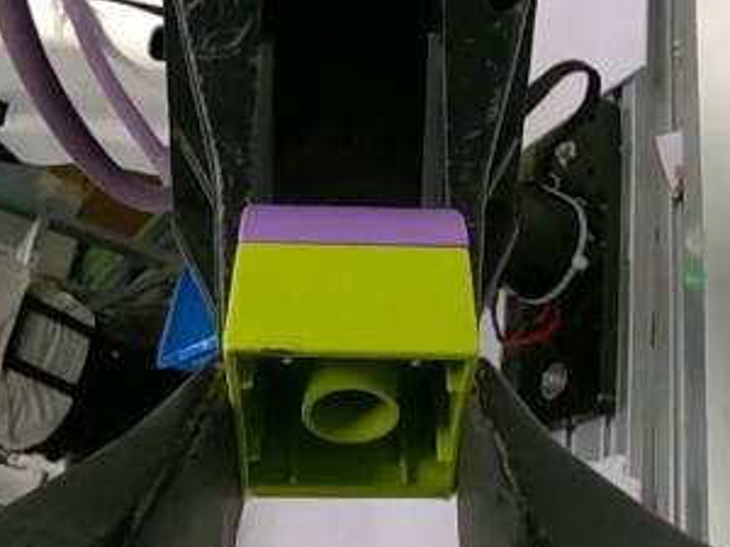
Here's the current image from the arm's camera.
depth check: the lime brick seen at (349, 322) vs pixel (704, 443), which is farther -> pixel (704, 443)
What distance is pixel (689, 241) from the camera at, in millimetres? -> approx. 482mm
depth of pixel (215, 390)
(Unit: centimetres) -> approx. 13.2cm
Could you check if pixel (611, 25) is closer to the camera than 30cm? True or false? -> false
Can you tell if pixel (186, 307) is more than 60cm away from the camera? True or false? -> true
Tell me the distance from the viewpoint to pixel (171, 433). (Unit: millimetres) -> approx. 114mm
